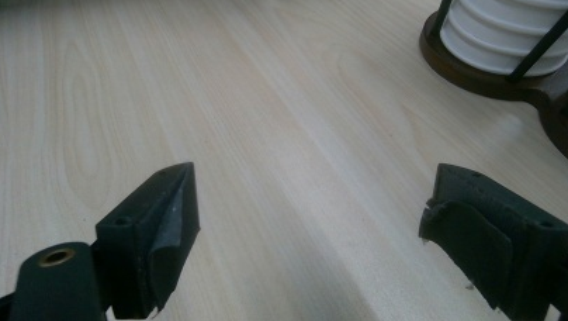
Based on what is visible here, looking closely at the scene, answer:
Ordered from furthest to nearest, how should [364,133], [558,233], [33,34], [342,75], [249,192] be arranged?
[33,34]
[342,75]
[364,133]
[249,192]
[558,233]

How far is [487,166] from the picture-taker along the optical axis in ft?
0.589

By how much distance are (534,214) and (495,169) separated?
132 mm

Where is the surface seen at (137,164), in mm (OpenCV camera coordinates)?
(-89, 2, 186)

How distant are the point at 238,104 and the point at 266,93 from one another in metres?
0.022

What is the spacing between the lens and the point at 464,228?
3.19 inches

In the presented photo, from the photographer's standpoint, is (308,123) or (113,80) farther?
(113,80)

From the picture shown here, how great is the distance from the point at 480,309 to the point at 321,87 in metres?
0.158

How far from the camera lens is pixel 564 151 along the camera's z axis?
0.181 meters

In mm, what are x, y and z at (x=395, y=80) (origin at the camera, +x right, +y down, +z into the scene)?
(82, -58, 223)

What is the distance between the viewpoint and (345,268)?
149mm

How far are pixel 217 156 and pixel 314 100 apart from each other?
78 mm

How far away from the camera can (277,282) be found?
5.74 inches

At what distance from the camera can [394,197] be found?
0.169 metres

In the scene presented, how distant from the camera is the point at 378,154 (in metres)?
0.186

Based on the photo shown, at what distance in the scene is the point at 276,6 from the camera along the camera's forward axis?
0.283 meters

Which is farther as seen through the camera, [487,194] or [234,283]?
[234,283]

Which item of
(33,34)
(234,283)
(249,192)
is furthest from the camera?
(33,34)

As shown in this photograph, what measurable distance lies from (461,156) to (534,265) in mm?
134

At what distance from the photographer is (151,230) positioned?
67mm

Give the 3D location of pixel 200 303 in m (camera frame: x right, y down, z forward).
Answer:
(-0.039, 0.066, 0.141)

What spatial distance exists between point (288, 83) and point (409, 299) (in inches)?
6.12

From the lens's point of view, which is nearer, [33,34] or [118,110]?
[118,110]
